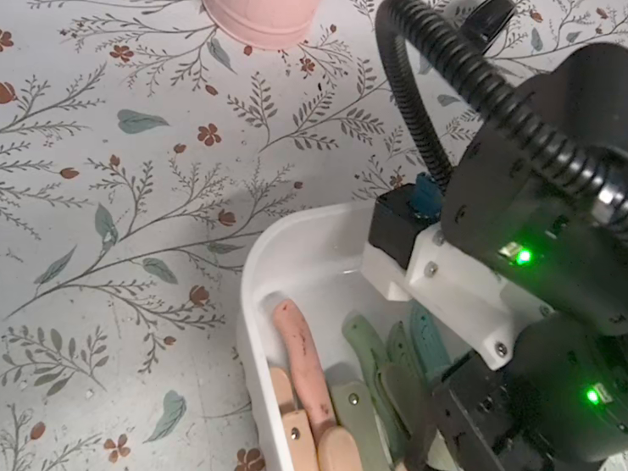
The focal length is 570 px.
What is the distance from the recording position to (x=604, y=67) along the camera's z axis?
14.9 centimetres

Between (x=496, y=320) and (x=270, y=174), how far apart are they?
0.635 feet

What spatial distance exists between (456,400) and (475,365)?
19 mm

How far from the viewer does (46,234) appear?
0.33 m

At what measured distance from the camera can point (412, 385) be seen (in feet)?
1.12

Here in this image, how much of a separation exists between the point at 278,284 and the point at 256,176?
0.257 ft

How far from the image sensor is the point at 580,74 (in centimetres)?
15.1

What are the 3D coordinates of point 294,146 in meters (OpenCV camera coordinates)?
(-0.014, -0.060, 0.410)

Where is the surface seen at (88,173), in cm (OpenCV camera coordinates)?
(-13.7, -3.6, 35.0)

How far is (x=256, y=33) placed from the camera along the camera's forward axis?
1.404ft

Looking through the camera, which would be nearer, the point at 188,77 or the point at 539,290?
the point at 539,290

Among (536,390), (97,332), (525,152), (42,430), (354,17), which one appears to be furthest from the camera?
(354,17)

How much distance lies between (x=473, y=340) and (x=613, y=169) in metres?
0.13

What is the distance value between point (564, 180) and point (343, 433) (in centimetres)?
20.7

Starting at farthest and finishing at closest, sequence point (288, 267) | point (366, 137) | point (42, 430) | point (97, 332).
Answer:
point (366, 137) > point (288, 267) > point (97, 332) > point (42, 430)

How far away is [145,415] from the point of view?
11.93 inches

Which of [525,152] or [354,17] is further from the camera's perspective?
[354,17]

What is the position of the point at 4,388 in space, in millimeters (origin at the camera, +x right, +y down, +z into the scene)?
(-153, 71, 288)

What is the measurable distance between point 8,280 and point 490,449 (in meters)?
0.26

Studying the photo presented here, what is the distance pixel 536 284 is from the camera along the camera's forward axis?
0.17m

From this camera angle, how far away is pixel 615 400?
7.98 inches

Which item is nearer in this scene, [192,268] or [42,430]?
[42,430]

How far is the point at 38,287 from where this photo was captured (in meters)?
0.31
